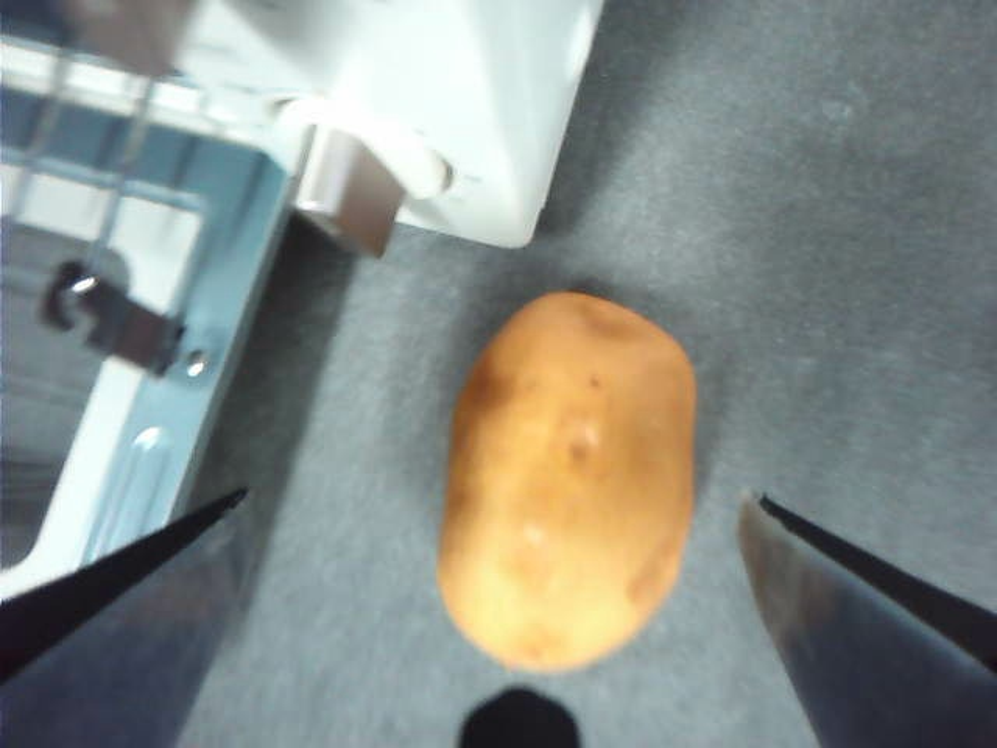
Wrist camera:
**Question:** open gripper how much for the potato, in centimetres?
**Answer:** Best guess: 6.1 centimeters.

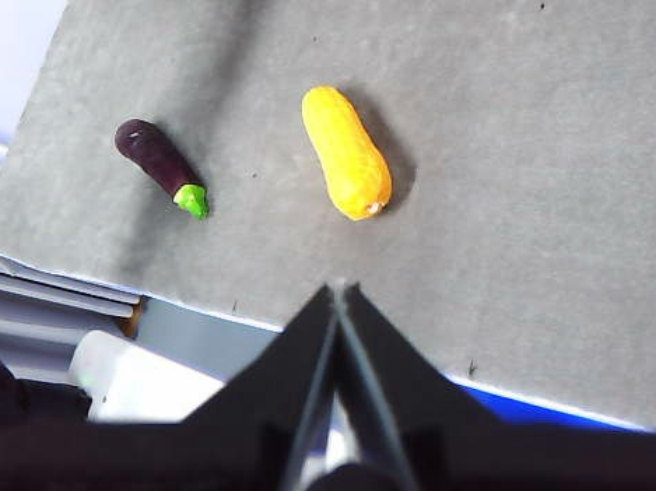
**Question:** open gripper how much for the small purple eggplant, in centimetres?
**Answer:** Best guess: 4.0 centimeters.

